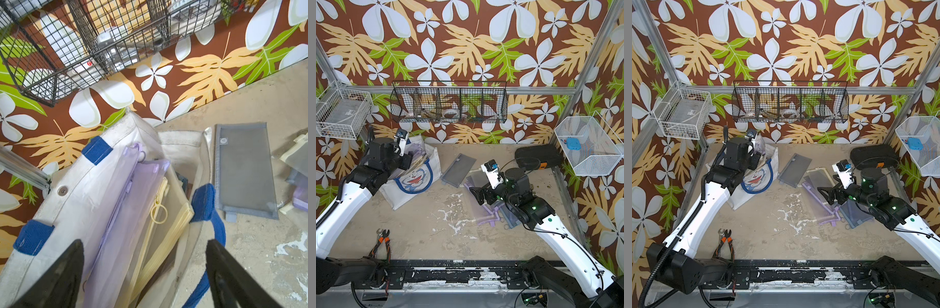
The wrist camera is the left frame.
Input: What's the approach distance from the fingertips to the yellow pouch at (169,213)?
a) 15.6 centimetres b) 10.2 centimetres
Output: b) 10.2 centimetres
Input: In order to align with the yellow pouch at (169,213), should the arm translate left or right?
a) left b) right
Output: b) right
